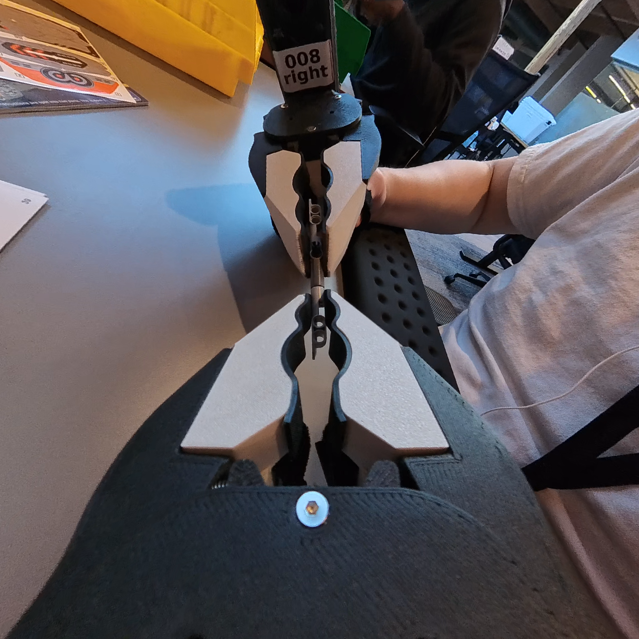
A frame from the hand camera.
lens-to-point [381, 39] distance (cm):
72.9
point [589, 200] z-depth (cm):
24.4
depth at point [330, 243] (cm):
14.9
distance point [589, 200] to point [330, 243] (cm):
26.3
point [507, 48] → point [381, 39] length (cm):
327.0
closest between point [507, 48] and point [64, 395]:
point [64, 395]
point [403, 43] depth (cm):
69.8
